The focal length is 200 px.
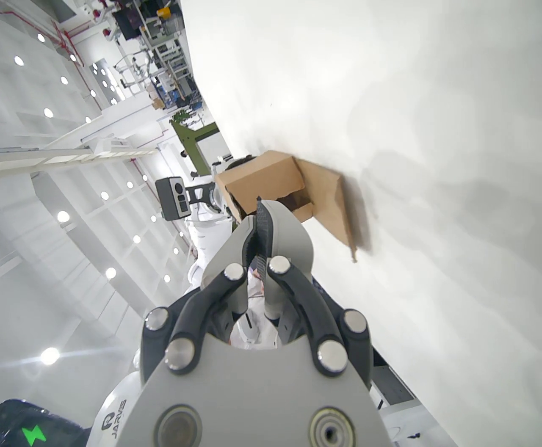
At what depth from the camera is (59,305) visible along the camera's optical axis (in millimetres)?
3248

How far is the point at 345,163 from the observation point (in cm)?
12.4

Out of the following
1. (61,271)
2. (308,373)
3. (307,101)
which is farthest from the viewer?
(61,271)

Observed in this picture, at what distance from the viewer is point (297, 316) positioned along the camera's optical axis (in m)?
0.074

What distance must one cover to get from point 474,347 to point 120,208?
21.291ft

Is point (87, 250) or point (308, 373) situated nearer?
point (308, 373)

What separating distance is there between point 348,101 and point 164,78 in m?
5.398

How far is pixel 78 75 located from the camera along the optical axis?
4716 millimetres

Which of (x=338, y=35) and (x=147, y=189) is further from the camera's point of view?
(x=147, y=189)

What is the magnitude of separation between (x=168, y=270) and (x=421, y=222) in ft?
22.163

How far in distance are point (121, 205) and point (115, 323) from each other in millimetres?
2908

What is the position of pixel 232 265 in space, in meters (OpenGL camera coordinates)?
(-0.015, -0.023, -0.084)

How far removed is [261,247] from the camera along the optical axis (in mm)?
112

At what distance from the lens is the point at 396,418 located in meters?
0.374

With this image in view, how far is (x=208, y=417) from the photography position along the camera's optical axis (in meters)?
0.041

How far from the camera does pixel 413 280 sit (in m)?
0.116

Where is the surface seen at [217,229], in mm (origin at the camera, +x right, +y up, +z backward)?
(-123, -45, -484)

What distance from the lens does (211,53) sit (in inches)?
11.67

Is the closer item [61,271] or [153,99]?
[61,271]

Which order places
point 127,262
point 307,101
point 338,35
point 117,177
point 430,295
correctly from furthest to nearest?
point 117,177 → point 127,262 → point 307,101 → point 430,295 → point 338,35

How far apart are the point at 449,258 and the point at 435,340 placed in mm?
85

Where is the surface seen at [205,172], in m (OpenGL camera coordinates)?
(-0.300, 0.179, -0.950)

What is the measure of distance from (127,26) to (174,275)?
5.738 m
